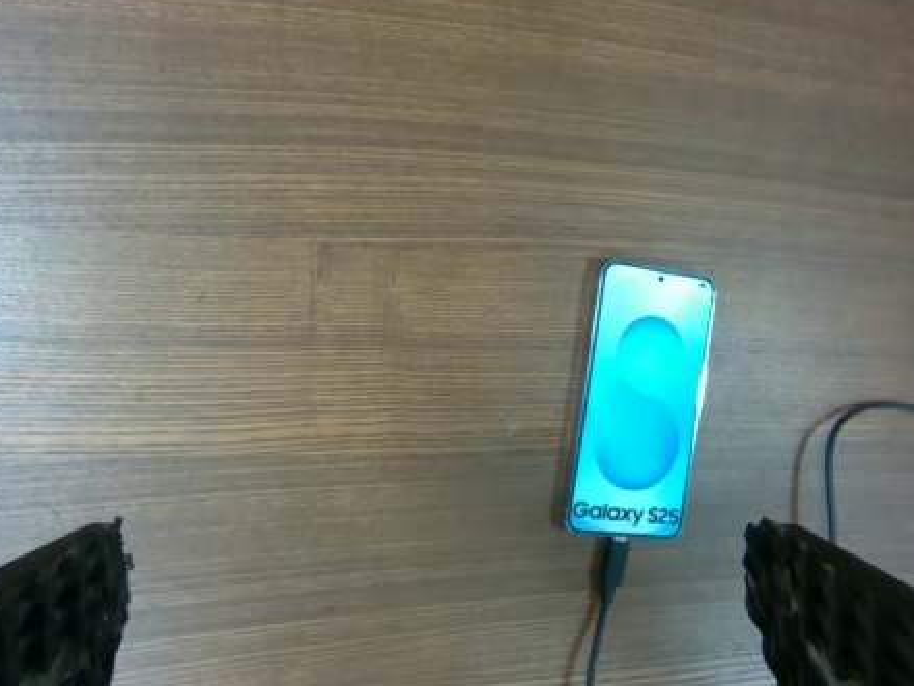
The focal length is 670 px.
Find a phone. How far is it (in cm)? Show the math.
Pixel: (645, 382)
Endpoints: (621, 536), (661, 270)
Apparent span = sqrt((661 - 621)**2 + (536 - 270)**2) = 269 px
Real span ~ 14.6 cm
Depth = focal length * real span / apparent span = 670 * 14.6 / 269 = 36.4 cm
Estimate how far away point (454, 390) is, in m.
0.344
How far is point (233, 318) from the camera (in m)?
0.315
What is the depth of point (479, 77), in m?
0.345
